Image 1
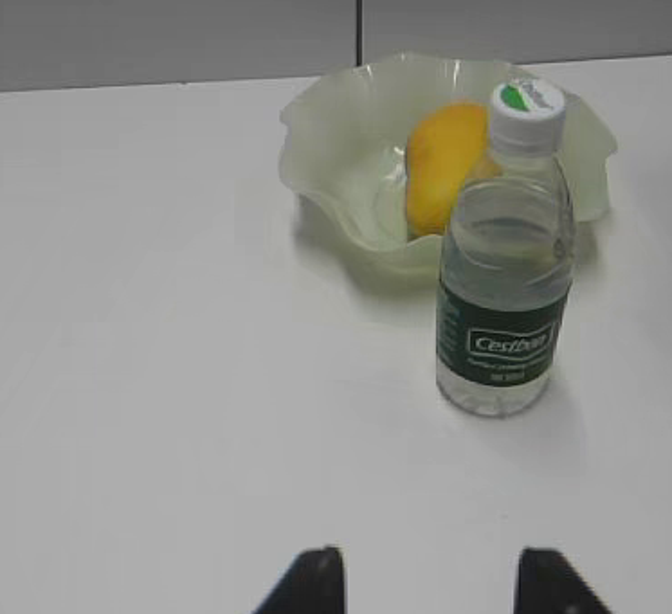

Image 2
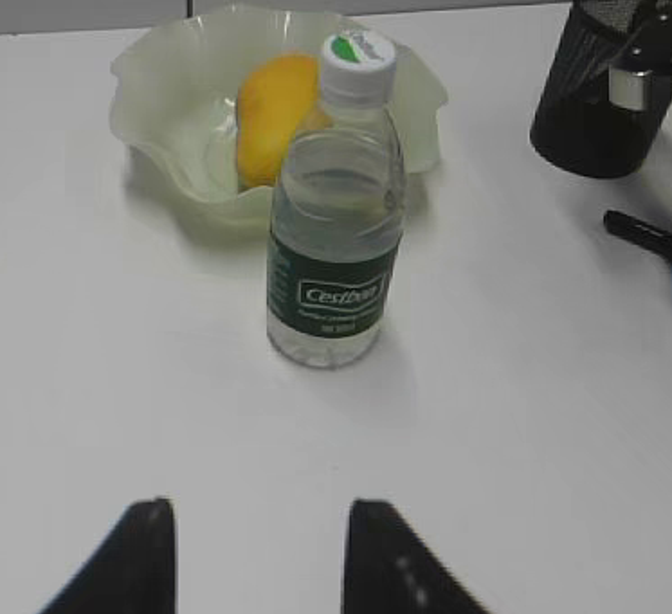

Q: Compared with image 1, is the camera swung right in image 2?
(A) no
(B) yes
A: (B) yes
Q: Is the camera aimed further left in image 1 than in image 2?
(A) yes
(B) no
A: (A) yes
